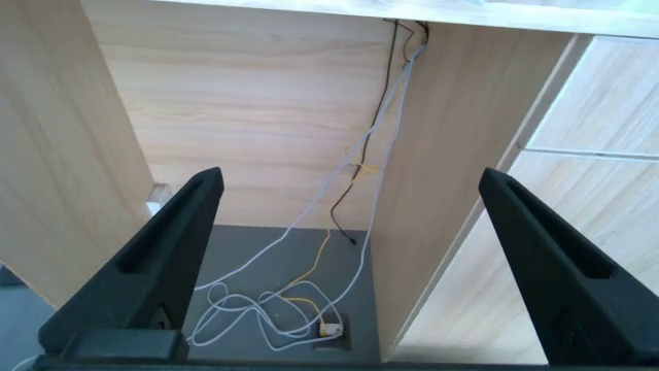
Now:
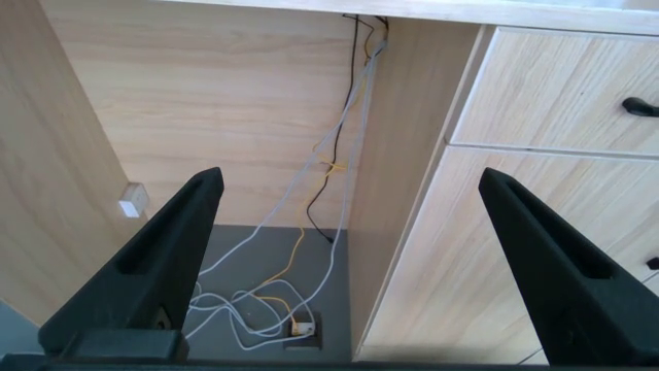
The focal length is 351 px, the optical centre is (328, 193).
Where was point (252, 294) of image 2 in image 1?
[279, 295]
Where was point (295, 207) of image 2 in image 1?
[322, 209]
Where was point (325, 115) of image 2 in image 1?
[357, 118]
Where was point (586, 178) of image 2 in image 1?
[653, 182]
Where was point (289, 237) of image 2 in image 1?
[316, 239]
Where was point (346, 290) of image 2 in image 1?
[371, 291]
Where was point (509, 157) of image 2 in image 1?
[580, 161]
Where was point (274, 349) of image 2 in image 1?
[303, 350]
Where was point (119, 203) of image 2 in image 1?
[147, 204]
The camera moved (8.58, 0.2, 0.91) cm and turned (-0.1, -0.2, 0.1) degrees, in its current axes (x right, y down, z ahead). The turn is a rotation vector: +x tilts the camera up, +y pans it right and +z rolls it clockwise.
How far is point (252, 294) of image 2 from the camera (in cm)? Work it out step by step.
Match in image 1: (279, 295)
Lens distortion: small
Corrected for the turn = (279, 295) rotated by (0.1, 0.2, -0.1) degrees = (280, 294)
Disparity in x = 280 − 252 = 28 px
Pixels from centre = 280 − 328 = -48 px
Depth = (focal length × move right − pixels from centre × move ahead) / disparity = (351 × 8.58 − (-48) × 0.91) / 28 = (3011.58 − (-43.68)) / 28 = 3055.26 / 28 = 109.1 cm
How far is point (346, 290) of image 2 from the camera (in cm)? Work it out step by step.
Match in image 1: (371, 291)
Lens distortion: small
Corrected for the turn = (371, 291) rotated by (0.1, 0.2, -0.1) degrees = (372, 290)
Disparity in x = 372 − 346 = 26 px
Pixels from centre = 372 − 328 = 44 px
Depth = (focal length × move right − pixels from centre × move ahead) / disparity = (351 × 8.58 − 44 × 0.91) / 26 = (3011.58 − 40.04) / 26 = 2971.54 / 26 = 114.3 cm
